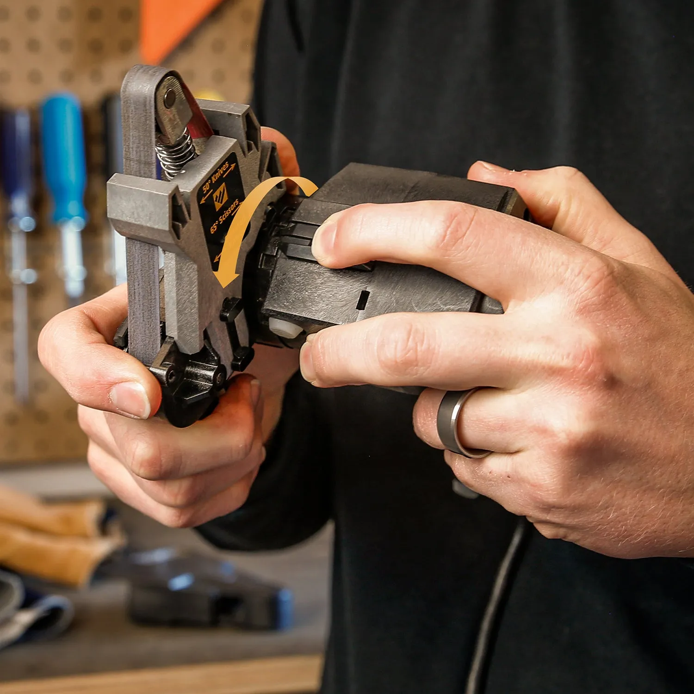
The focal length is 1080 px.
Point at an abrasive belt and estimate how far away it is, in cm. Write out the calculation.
Position in the image: (145, 169)
Edge pixels: (139, 65), (144, 363)
Size in pixels = sqrt((144 - 139)**2 + (363 - 65)**2) = 298 px
True size ~ 9.6 cm
Distance from the camera = focal length * true size / size in pixels = 1080 * 9.6 / 298 = 34.8 cm
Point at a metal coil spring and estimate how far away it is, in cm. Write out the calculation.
Position in the image: (176, 155)
Edge pixels: (163, 173), (191, 137)
Size in pixels = sqrt((191 - 163)**2 + (173 - 137)**2) = 46 px
True size ~ 1.4 cm
Distance from the camera = focal length * true size / size in pixels = 1080 * 1.4 / 46 = 32.9 cm
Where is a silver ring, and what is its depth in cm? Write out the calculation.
Position in the image: (452, 423)
Edge pixels: (448, 391), (466, 457)
Size in pixels = sqrt((466 - 448)**2 + (457 - 391)**2) = 68 px
True size ~ 2.2 cm
Distance from the camera = focal length * true size / size in pixels = 1080 * 2.2 / 68 = 34.9 cm
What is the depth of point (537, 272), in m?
0.33
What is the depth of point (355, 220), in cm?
34.5
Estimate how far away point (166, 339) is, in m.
0.36
